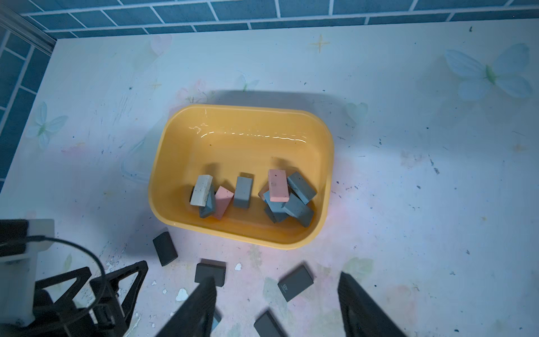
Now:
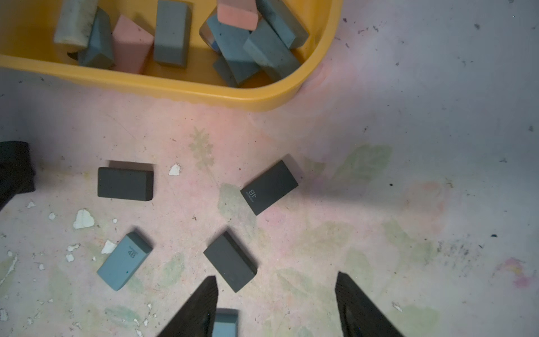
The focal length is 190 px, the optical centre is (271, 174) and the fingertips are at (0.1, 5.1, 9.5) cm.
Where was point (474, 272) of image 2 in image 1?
out of view
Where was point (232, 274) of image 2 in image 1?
out of view
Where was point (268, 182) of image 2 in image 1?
[295, 280]
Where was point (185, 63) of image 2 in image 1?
[248, 207]
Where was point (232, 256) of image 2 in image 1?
[271, 330]
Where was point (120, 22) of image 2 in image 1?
[219, 189]
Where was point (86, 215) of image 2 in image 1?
[184, 292]
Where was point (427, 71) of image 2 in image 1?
[391, 213]
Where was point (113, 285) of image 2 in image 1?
out of view
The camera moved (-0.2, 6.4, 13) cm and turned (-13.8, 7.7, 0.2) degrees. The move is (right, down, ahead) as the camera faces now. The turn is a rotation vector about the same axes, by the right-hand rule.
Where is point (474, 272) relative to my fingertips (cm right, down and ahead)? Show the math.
Match in image 1: out of view, so can't triangulate
Estimated depth ≈ 16.5 cm
Right of the camera ≈ 17.8 cm
Down from the camera ≈ 8.0 cm
Offset = (right, down, depth) - fingertips = (17.8, 8.0, 16.5) - (0.1, 5.1, 9.5) = (17.7, 2.9, 7.0) cm
Is that point where the fingertips would close? no
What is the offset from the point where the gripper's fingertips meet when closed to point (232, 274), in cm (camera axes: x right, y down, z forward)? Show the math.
Match in image 1: out of view, so can't triangulate
Estimated depth ≈ 16.5 cm
Right of the camera ≈ -3.4 cm
Down from the camera ≈ 8.1 cm
Offset = (right, down, depth) - fingertips = (-3.4, 8.1, 16.5) - (0.1, 5.1, 9.5) = (-3.5, 3.0, 7.0) cm
Is that point where the fingertips would close? no
